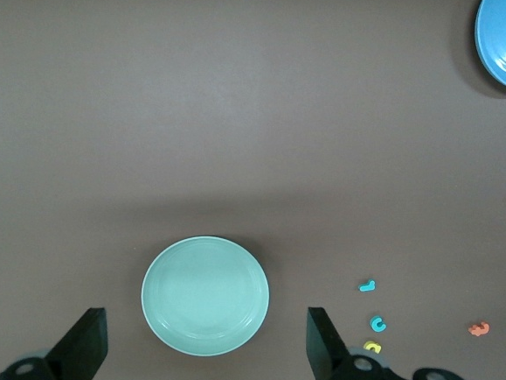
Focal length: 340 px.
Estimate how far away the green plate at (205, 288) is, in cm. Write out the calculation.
True span ≈ 19.8 cm
Opposite edges: (142, 296), (268, 296)
Span in pixels = 268 - 142 = 126 px
Distance = focal length · true span / span in pixels = 340 · 19.8 / 126 = 53.4 cm
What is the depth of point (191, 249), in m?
0.535
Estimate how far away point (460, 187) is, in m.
0.538
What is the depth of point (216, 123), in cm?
51.1
